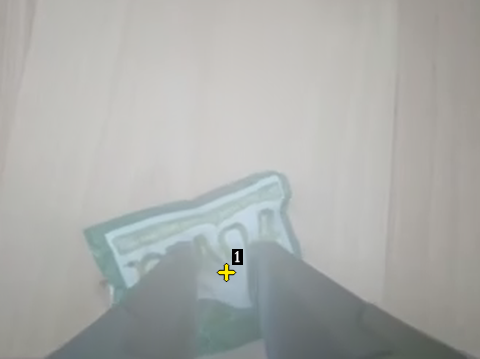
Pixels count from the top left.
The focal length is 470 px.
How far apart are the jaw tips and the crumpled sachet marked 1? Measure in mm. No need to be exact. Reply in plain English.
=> 15 millimetres away.
